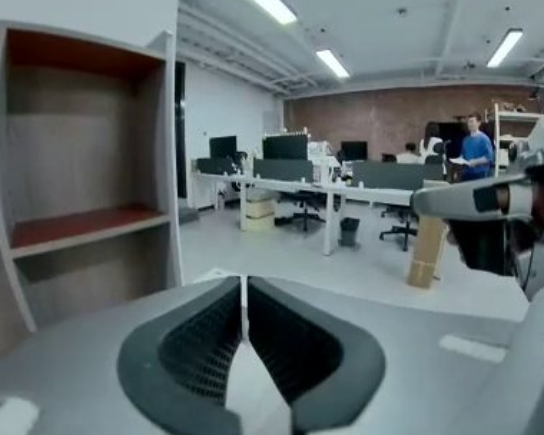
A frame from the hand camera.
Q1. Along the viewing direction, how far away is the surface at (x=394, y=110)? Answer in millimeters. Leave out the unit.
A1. 4044

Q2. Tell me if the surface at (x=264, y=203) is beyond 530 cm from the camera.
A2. no

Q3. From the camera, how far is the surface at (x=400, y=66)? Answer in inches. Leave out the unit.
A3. 133.0

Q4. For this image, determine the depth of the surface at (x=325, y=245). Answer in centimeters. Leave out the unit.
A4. 240.1

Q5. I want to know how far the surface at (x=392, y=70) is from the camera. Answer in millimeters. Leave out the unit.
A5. 3606

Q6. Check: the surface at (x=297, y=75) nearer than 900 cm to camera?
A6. yes

